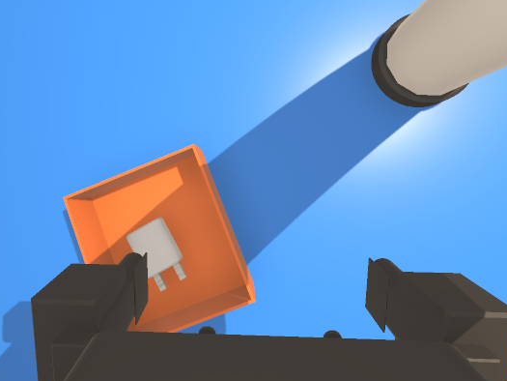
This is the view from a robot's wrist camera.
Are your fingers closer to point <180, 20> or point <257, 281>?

point <257, 281>

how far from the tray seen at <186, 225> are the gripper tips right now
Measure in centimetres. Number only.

17.7

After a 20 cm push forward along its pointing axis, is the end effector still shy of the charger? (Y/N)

N.

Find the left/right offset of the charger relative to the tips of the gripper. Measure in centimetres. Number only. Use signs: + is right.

-8.2

